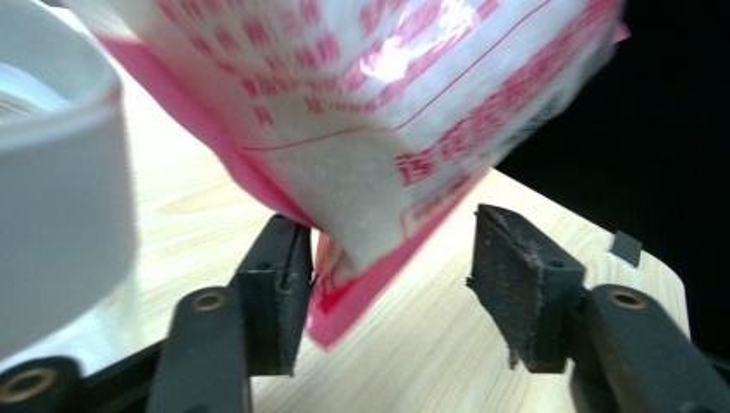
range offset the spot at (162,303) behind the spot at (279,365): 6.9 cm
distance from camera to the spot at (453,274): 20.5 cm
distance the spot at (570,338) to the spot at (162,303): 13.9 cm
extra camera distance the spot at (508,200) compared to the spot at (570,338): 21.8 cm
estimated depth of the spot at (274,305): 7.1 cm
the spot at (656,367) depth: 5.2 cm
